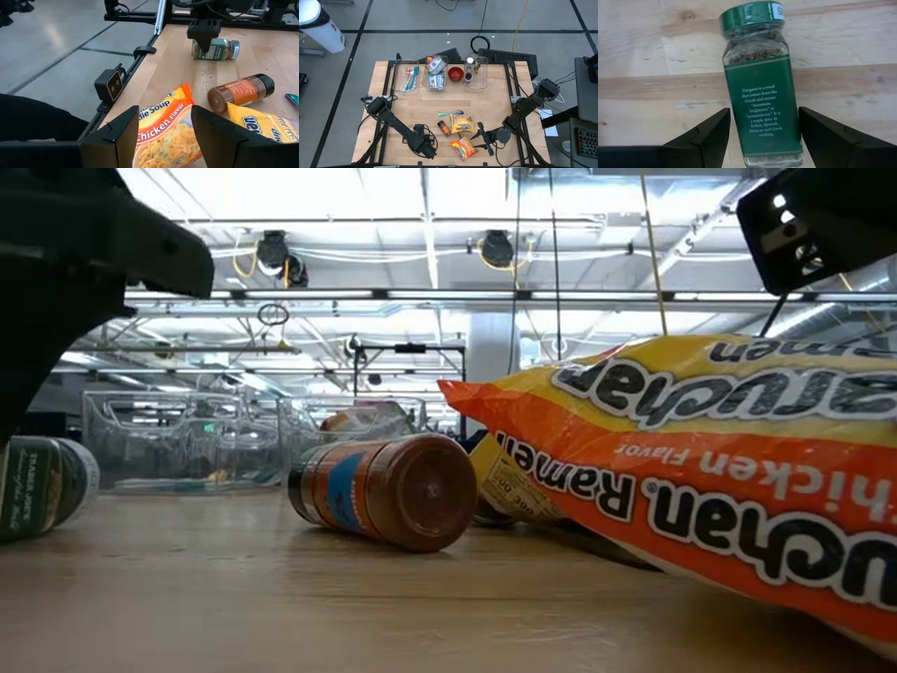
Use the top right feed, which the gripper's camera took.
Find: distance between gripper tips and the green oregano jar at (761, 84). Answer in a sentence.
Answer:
Measured from the fingertips, the green oregano jar at (761, 84) is 2.6 cm away.
